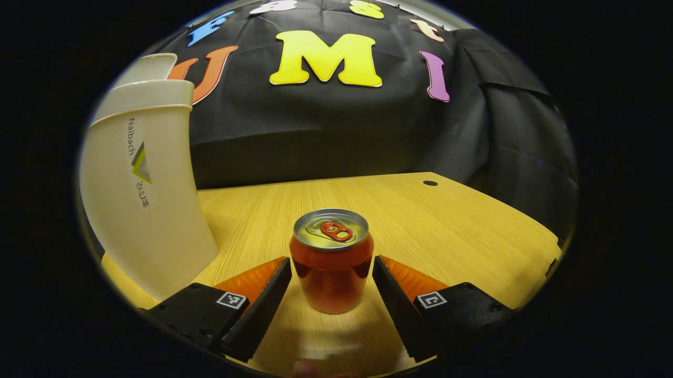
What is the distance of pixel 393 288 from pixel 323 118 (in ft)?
1.51

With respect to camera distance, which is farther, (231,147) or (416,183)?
(416,183)

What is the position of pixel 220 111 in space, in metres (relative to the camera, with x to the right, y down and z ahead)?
(-0.326, -0.263, 0.337)

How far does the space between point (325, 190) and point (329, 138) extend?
171mm

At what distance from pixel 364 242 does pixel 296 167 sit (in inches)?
16.82

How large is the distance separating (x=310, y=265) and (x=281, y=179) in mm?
444

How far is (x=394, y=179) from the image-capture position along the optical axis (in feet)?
1.73

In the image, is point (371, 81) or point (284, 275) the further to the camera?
point (371, 81)

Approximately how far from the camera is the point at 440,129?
521mm

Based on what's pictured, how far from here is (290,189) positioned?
46.2 centimetres

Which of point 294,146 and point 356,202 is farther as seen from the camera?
point 294,146

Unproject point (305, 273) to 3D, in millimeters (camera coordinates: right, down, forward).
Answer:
(-22, 64, 105)

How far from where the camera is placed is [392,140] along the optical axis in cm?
50.8

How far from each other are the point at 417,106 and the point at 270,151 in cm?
51.1

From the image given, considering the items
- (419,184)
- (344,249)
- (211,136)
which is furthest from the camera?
(419,184)

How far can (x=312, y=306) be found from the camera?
0.435 ft

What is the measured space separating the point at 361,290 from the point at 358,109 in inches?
19.32

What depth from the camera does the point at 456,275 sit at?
0.15 metres

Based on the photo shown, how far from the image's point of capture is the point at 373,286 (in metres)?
0.16

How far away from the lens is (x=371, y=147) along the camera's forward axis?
508 mm

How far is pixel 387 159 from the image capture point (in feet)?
1.79

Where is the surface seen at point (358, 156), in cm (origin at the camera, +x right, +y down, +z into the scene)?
(7.0, -13.4, 51.7)

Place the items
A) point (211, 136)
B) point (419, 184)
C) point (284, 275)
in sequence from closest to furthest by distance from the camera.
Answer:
point (284, 275) < point (211, 136) < point (419, 184)
